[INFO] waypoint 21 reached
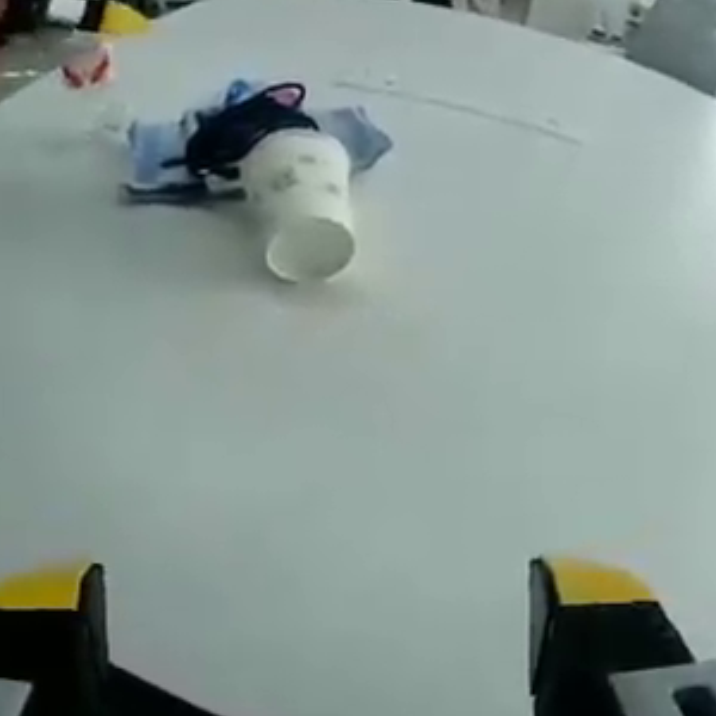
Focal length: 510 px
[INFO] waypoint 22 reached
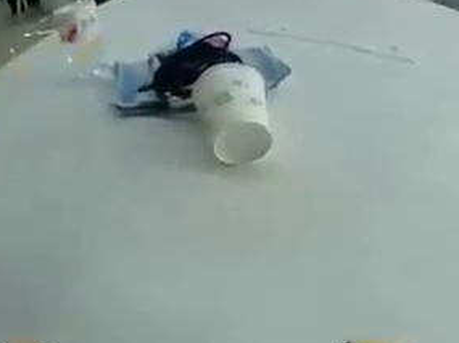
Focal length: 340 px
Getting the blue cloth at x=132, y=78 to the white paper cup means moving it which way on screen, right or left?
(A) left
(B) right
B

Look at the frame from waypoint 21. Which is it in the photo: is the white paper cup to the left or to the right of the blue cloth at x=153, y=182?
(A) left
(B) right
B

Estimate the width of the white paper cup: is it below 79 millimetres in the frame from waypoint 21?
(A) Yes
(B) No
A

